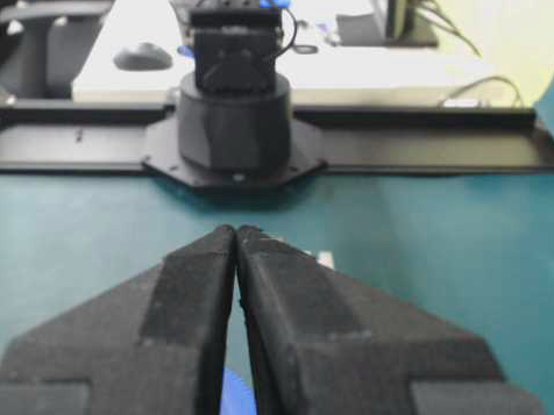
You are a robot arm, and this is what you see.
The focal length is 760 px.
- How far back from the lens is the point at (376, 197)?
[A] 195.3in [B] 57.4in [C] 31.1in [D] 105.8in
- [C]
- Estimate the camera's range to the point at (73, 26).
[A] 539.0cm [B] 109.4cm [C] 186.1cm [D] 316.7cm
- [C]
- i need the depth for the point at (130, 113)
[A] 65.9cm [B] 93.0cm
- [B]
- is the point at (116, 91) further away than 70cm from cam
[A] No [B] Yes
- [B]
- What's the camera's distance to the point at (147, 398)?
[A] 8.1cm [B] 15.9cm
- [A]
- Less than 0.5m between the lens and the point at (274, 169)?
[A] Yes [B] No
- [B]
